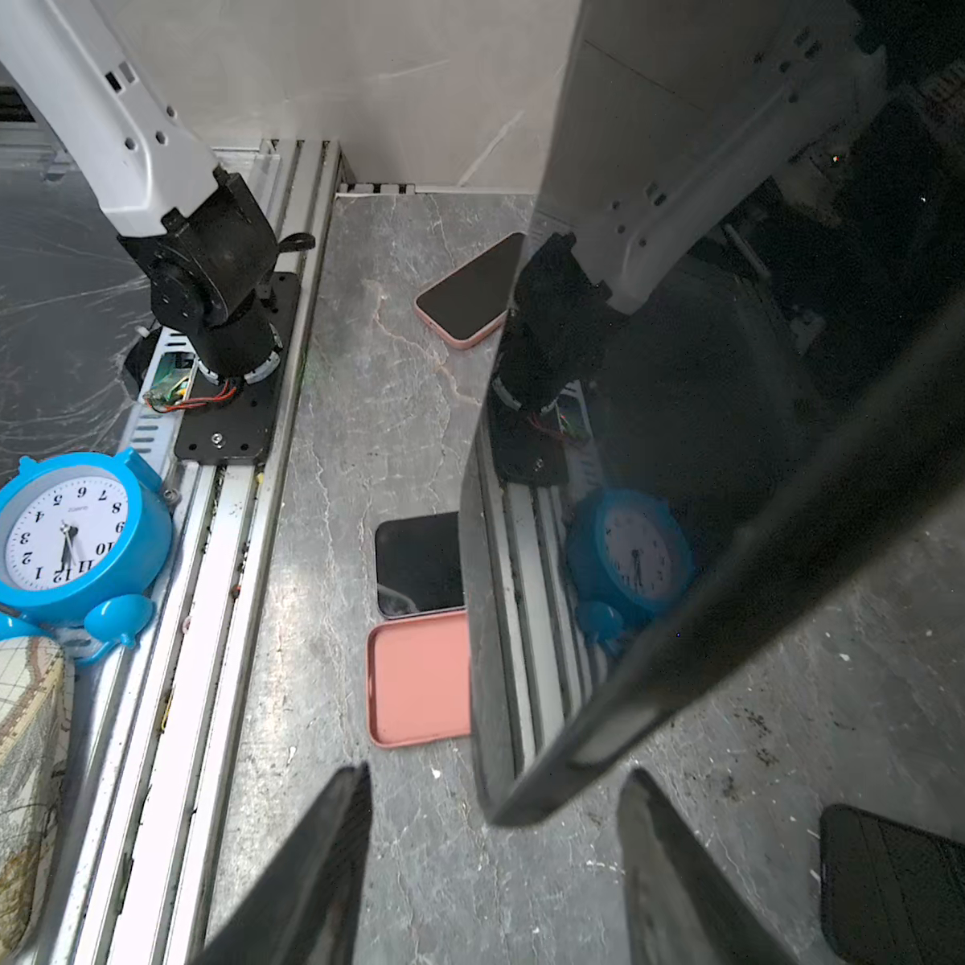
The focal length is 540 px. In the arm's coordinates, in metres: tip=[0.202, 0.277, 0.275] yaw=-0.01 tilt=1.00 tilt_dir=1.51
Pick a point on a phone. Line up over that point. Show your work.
Phone: at (925, 899)
Going straight down, the gripper lands at: (455, 811)
Error right in the image ≈ 0.269 m
Error up in the image ≈ -0.042 m
Image right, in the arm's axes = (cos(yaw), sin(yaw)) = (cos(-0.01), sin(-0.01)) = (1.000, -0.010)
Image up, in the arm's axes = (-sin(yaw), cos(yaw)) = (0.010, 1.000)
Move = error right × image right + error up × image up = 0.269 × (1.000, -0.010) + (-0.042) × (0.010, 1.000) = (0.269, -0.045) m
Target = tip + move = (0.202, 0.277) + (0.269, -0.045) = (0.471, 0.232) m
Distance to move = √(0.269² + (-0.045)²) = 0.273 m
Already lined up (within 0.02 m)? 0.273 ≥ 0.02, so no
